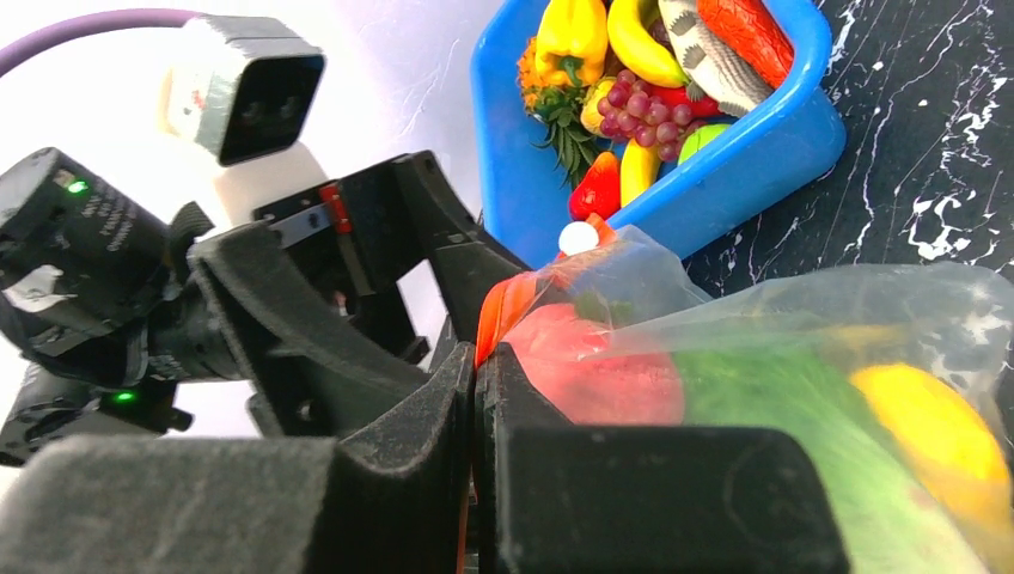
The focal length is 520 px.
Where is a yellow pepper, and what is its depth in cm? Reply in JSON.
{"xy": [572, 38], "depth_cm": 48.5}
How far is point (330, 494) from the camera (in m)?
0.032
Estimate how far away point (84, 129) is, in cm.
55.8
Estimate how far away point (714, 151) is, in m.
0.311
